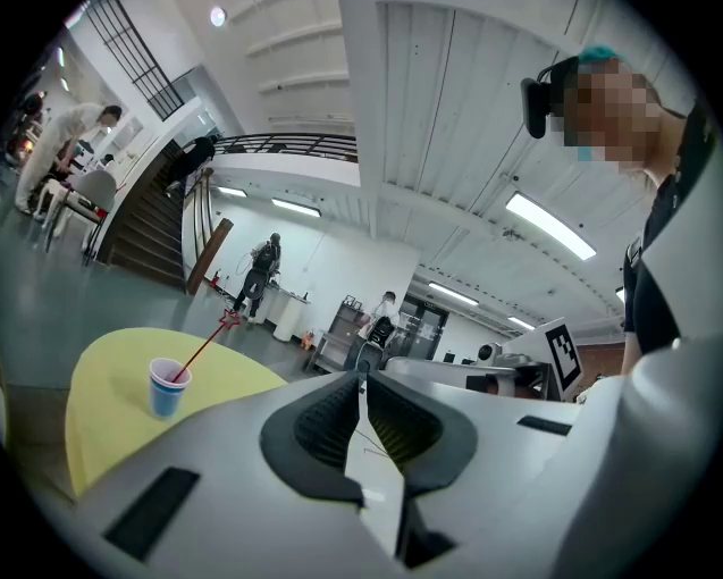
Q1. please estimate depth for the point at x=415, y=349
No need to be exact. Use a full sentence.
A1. From where the picture was taken, the point at x=415, y=349 is about 462cm away.

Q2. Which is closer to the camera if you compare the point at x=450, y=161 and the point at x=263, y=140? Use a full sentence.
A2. Of the point at x=450, y=161 and the point at x=263, y=140, the one in front from the camera's view is the point at x=450, y=161.

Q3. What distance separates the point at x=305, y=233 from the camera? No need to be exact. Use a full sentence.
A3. Along the camera's viewing axis, the point at x=305, y=233 is 334cm out.

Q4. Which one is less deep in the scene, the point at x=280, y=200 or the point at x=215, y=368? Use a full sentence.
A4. For the point at x=280, y=200 versus the point at x=215, y=368, closer to the camera is the point at x=215, y=368.

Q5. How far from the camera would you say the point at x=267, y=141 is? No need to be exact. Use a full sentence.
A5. The z-distance from the camera to the point at x=267, y=141 is 283cm.

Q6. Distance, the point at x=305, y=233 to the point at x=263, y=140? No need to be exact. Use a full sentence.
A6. A string stretched from the point at x=305, y=233 to the point at x=263, y=140 would measure 256cm.

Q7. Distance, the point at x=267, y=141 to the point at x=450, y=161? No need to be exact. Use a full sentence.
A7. Between the point at x=267, y=141 and the point at x=450, y=161, the distance is 393cm.

